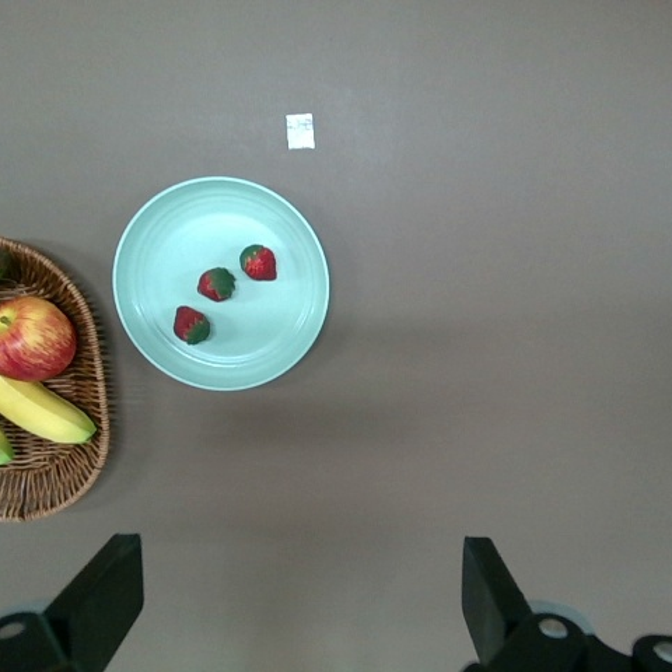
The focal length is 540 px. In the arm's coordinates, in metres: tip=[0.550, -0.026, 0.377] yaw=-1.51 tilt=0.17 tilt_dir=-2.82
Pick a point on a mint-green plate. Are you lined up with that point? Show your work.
Mint-green plate: pixel (196, 227)
Where the gripper would land: (310, 312)
Gap right in the image: about -0.103 m
Gap up in the image: about 0.081 m
Image right, in the arm's axes = (cos(yaw), sin(yaw)) = (cos(-1.51), sin(-1.51)) = (0.061, -0.998)
Image up, in the arm's axes = (-sin(yaw), cos(yaw)) = (0.998, 0.061)
Move = gap right * image right + gap up * image up = -0.103 * (0.061, -0.998) + 0.081 * (0.998, 0.061) = (0.075, 0.108) m
Goal = tip + move = (0.550, -0.026) + (0.075, 0.108) = (0.625, 0.082) m
Distance to move = sqrt(0.075^2 + 0.108^2) = 0.131 m
Lined up (within 0.02 m)? 0.131 >= 0.02, so no
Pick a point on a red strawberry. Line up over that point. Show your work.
Red strawberry: pixel (258, 259)
Where the gripper would land: (310, 312)
Gap right in the image: about -0.045 m
Gap up in the image: about 0.052 m
Image right, in the arm's axes = (cos(yaw), sin(yaw)) = (cos(-1.51), sin(-1.51)) = (0.061, -0.998)
Image up, in the arm's axes = (-sin(yaw), cos(yaw)) = (0.998, 0.061)
Move = gap right * image right + gap up * image up = -0.045 * (0.061, -0.998) + 0.052 * (0.998, 0.061) = (0.049, 0.048) m
Goal = tip + move = (0.550, -0.026) + (0.049, 0.048) = (0.599, 0.022) m
Distance to move = sqrt(0.049^2 + 0.048^2) = 0.069 m
Lined up already (within 0.02 m)? 0.069 >= 0.02, so no
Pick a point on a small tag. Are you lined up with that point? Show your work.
Small tag: pixel (298, 125)
Where the gripper would land: (310, 312)
Gap right in the image: about -0.005 m
Gap up in the image: about 0.171 m
Image right, in the arm's axes = (cos(yaw), sin(yaw)) = (cos(-1.51), sin(-1.51)) = (0.061, -0.998)
Image up, in the arm's axes = (-sin(yaw), cos(yaw)) = (0.998, 0.061)
Move = gap right * image right + gap up * image up = -0.005 * (0.061, -0.998) + 0.171 * (0.998, 0.061) = (0.170, 0.015) m
Goal = tip + move = (0.550, -0.026) + (0.170, 0.015) = (0.720, -0.011) m
Distance to move = sqrt(0.170^2 + 0.015^2) = 0.171 m
Lined up (within 0.02 m)? 0.171 >= 0.02, so no
